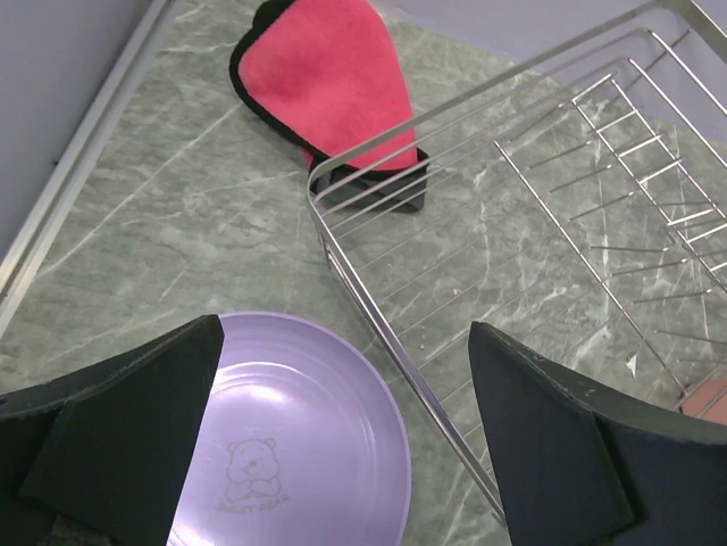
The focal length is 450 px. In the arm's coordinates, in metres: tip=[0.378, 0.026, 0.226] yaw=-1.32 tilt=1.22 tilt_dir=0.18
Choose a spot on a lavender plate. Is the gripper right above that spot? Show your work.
Lavender plate: pixel (301, 463)
Spot straight below the gripper: (306, 378)
Offset right in the image ~ 0.001 m
Offset up in the image ~ -0.054 m
Image right, in the arm's axes = (cos(yaw), sin(yaw)) = (cos(-1.32), sin(-1.32)) = (0.248, -0.969)
Image up, in the arm's axes = (-sin(yaw), cos(yaw)) = (0.969, 0.248)
Move = offset right * image right + offset up * image up = 0.001 * (0.248, -0.969) + (-0.054) * (0.969, 0.248) = (-0.052, -0.014) m
Target = tip + move = (0.378, 0.026) + (-0.052, -0.014) = (0.326, 0.012) m
Length of the move = sqrt((-0.052)**2 + (-0.014)**2) = 0.054 m
Lined up (within 0.02 m)? 0.054 >= 0.02, so no
